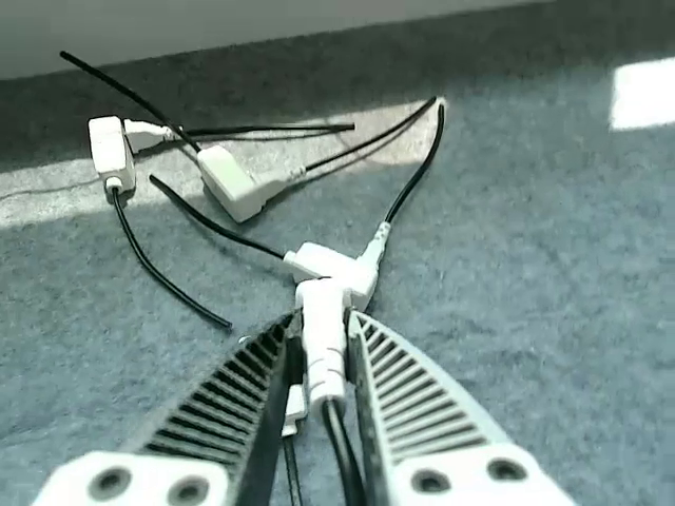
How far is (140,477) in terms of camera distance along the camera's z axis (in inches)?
2.81

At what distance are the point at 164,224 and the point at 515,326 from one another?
23.5 cm

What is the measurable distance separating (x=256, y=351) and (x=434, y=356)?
185mm

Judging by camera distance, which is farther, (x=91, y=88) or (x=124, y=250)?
(x=91, y=88)

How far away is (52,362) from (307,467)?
162 millimetres

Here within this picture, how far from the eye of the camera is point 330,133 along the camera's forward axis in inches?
14.13

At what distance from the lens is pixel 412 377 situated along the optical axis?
0.328 feet

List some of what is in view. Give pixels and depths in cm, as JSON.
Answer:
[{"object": "two-prong plug", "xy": [324, 353], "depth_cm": 11.9}, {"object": "outlet socket", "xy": [335, 265], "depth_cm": 27.5}]

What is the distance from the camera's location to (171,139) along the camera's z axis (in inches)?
13.75

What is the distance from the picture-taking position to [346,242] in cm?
31.3

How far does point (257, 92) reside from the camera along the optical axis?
37.9 cm

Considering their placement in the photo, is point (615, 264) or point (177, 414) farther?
point (615, 264)

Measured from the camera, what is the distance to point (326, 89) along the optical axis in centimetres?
38.1

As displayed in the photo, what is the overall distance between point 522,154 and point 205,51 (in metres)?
0.271

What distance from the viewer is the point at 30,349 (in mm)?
284

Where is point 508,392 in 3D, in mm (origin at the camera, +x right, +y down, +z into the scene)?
(95, 78, 266)

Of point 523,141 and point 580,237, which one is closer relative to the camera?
point 580,237

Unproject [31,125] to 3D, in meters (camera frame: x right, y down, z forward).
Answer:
(-0.234, -0.097, 0.364)
